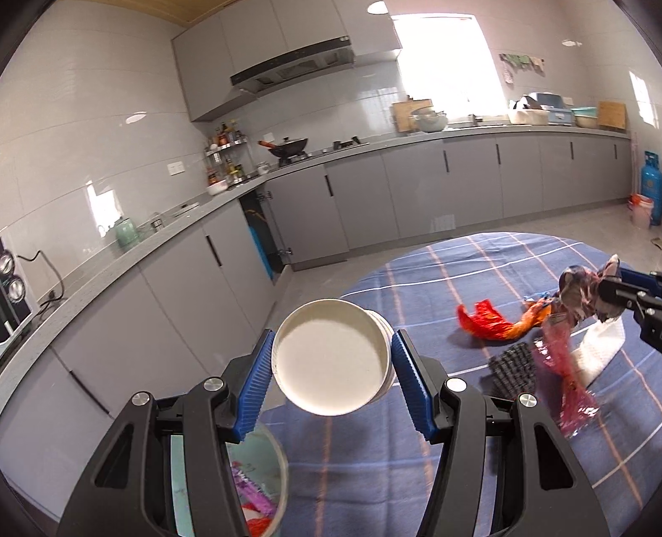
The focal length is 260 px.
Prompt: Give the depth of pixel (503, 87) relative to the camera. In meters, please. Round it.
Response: 1.56 m.

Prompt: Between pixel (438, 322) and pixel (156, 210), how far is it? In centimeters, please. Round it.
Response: 168 cm.

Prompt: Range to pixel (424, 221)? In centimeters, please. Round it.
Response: 176 cm.

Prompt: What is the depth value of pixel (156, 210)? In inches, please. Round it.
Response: 53 in.

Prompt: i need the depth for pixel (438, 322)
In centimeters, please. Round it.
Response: 32 cm.

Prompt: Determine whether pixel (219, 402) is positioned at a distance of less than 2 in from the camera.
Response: No.

